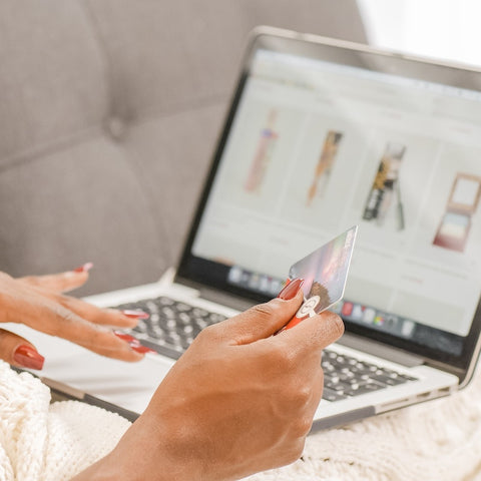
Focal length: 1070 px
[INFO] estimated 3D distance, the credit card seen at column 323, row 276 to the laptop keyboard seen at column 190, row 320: 230 millimeters.
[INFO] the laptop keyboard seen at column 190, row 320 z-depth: 806 millimeters.
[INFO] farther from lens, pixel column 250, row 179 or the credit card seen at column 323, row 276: Pixel column 250, row 179.
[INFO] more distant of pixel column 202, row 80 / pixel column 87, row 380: Pixel column 202, row 80.
